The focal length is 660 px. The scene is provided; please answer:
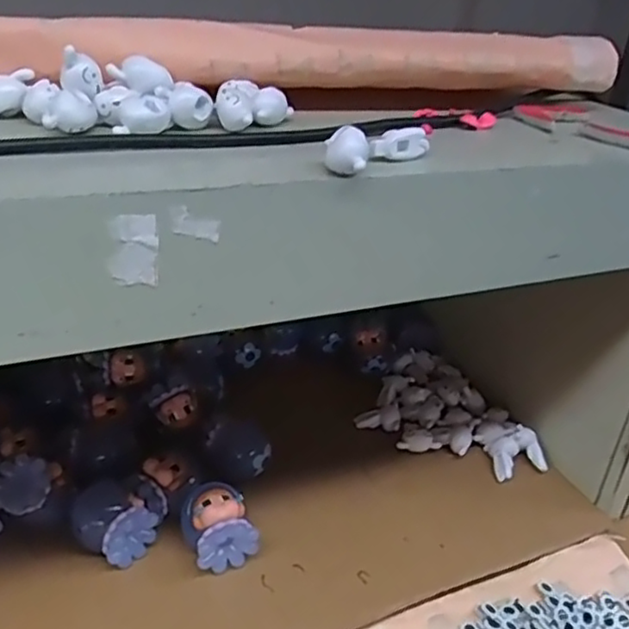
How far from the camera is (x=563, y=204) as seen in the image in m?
0.32

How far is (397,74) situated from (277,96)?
75mm

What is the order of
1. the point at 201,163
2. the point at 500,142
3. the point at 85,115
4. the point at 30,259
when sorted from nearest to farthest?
1. the point at 30,259
2. the point at 201,163
3. the point at 85,115
4. the point at 500,142

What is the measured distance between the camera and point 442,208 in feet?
0.95

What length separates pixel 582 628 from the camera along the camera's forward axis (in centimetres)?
39.8

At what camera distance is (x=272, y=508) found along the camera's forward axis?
45.3 cm

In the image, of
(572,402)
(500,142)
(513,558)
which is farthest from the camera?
(572,402)

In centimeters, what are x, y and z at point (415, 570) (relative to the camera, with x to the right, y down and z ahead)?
(6.5, 16.5, 42.7)

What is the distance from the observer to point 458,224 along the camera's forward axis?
0.29 meters

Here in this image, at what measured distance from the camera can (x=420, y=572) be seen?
0.43m

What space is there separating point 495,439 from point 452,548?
108 mm

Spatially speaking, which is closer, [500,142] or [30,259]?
[30,259]

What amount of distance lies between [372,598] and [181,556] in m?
0.12

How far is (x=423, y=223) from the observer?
0.29m

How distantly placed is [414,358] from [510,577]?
22.5cm

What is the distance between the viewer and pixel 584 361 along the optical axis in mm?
501

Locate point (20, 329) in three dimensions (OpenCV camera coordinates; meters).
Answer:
(-0.102, 0.005, 0.231)

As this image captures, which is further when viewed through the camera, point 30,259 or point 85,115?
point 85,115

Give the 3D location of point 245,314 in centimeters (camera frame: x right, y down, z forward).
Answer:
(-2.7, 0.0, 26.6)

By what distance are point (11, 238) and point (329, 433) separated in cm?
36.2

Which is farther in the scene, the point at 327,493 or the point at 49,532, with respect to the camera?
the point at 327,493

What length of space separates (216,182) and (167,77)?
3.70 inches

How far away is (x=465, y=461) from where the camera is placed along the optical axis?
0.51m
